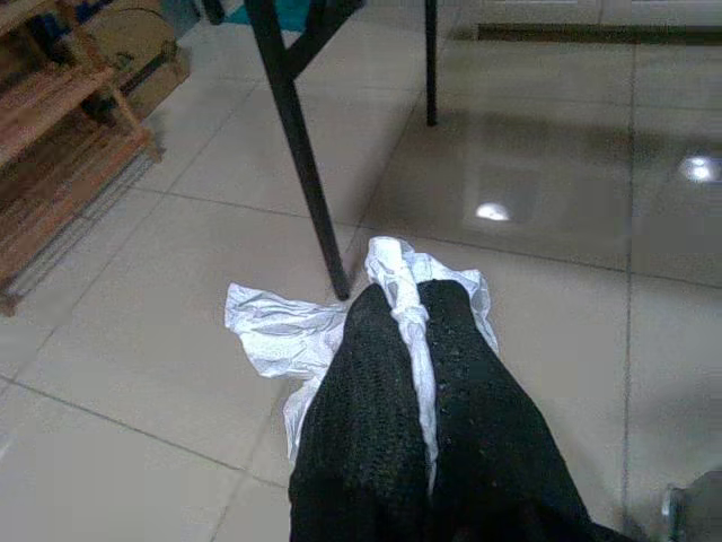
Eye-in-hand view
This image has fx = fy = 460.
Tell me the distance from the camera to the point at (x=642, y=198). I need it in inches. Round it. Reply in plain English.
38 in, roughly.

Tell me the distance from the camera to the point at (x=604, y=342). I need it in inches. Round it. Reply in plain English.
31 in, roughly.

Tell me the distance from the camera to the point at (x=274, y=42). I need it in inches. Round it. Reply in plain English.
20 in, roughly.

